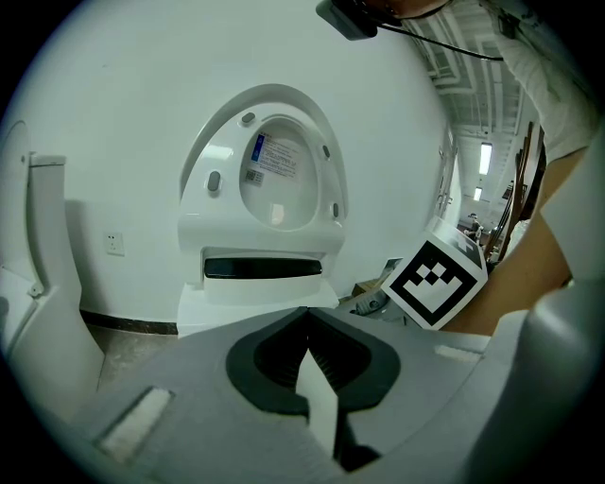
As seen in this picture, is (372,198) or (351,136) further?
(372,198)

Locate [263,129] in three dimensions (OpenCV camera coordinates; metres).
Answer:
(-0.107, -0.294, 0.317)

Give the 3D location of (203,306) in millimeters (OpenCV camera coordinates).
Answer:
(-204, 137, 241)

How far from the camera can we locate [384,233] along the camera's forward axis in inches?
37.59

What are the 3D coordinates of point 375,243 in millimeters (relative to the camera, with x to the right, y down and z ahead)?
(512, 25, 946)

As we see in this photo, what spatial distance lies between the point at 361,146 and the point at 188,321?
879mm

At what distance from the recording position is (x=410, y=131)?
73.5 centimetres

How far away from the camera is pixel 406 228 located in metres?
1.128

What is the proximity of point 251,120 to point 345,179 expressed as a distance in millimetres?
301

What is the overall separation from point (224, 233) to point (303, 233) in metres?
0.170

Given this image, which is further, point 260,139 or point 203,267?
point 260,139

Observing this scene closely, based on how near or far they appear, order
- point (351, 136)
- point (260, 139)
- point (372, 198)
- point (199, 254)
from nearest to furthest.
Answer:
point (199, 254), point (260, 139), point (351, 136), point (372, 198)

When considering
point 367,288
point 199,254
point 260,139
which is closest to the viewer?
point 199,254

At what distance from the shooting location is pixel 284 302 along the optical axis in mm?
330

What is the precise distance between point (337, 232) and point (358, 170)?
45.5cm

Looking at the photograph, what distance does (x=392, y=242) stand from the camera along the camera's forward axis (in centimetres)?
107.2

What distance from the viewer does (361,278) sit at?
1.016m

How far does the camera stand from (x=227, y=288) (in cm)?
26.5

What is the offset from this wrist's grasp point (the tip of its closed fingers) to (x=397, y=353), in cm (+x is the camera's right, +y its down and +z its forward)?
(3.2, -0.5, -6.6)

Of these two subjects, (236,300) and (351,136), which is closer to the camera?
(236,300)

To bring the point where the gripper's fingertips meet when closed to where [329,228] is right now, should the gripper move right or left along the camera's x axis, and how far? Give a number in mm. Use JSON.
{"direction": "right", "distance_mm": 60}

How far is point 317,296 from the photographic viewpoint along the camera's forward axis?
38.9 cm

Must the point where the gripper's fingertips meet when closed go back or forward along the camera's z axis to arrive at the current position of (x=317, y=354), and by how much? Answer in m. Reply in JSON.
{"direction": "back", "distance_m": 0.025}

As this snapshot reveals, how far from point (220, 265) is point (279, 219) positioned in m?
0.188

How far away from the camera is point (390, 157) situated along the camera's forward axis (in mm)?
718

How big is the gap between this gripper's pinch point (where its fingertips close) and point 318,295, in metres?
0.305

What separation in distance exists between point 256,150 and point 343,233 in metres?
0.327
